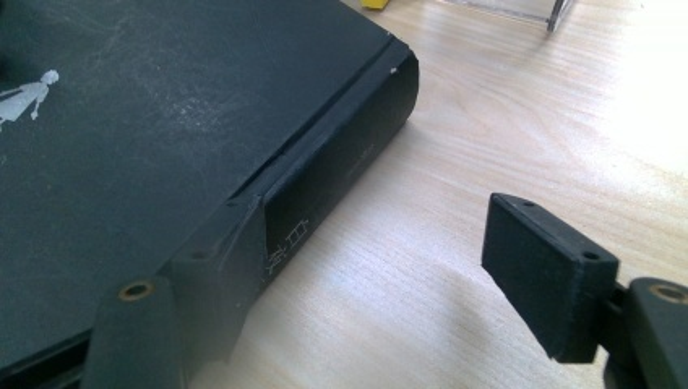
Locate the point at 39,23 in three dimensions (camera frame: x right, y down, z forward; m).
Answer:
(-0.117, -0.066, 0.135)

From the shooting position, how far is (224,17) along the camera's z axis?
5.57 inches

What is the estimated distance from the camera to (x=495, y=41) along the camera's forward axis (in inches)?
7.60

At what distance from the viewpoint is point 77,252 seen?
0.307 feet

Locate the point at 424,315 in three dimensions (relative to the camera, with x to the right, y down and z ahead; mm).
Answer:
(28, 42, 122)

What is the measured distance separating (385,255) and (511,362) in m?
0.054

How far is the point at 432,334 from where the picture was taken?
118mm

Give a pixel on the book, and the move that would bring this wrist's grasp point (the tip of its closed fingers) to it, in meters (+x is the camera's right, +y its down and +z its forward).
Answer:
[163,122], offset (-0.071, -0.031, 0.008)

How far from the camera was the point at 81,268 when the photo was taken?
8.4cm

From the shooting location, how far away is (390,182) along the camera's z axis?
0.496 feet

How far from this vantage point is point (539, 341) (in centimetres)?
7.6

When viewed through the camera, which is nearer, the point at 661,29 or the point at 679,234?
the point at 679,234

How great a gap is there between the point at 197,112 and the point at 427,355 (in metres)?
0.113

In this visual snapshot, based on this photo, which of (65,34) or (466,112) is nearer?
(65,34)

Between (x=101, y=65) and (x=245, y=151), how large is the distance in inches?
2.70

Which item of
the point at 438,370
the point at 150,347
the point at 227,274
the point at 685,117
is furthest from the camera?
the point at 685,117

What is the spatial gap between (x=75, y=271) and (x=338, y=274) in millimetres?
80

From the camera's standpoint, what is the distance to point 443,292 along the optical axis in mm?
125
